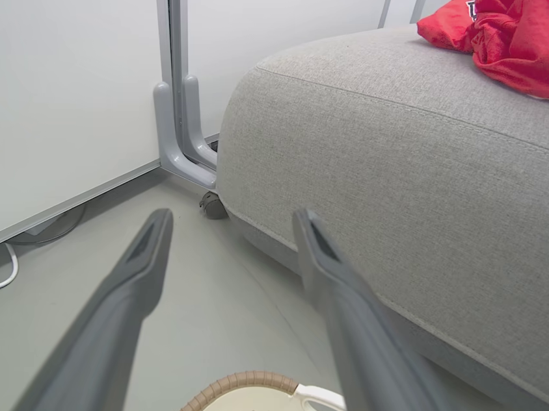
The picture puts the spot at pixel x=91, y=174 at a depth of fifty-five centimetres.
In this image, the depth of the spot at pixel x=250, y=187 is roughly forty-five centimetres.
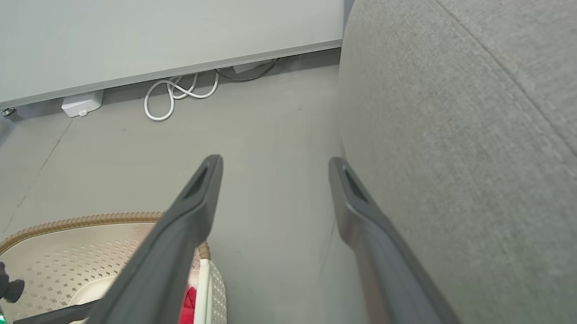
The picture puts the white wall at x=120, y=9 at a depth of forty-nine centimetres.
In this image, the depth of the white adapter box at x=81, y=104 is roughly sixty-six centimetres.
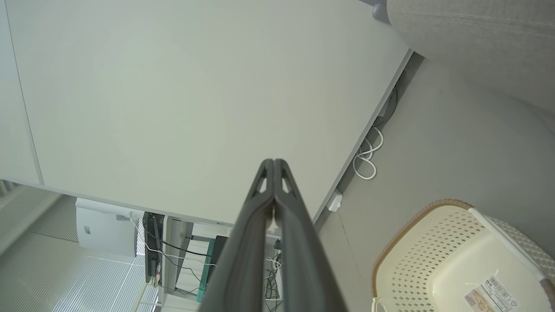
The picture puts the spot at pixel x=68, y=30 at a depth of fifty-five centimetres.
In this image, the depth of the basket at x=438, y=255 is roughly forty-four centimetres.
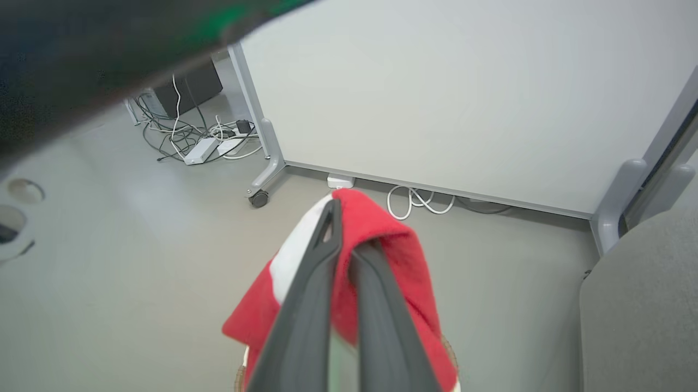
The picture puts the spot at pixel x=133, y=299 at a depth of sixty-eight centimetres.
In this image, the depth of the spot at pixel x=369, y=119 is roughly seventy-one centimetres.
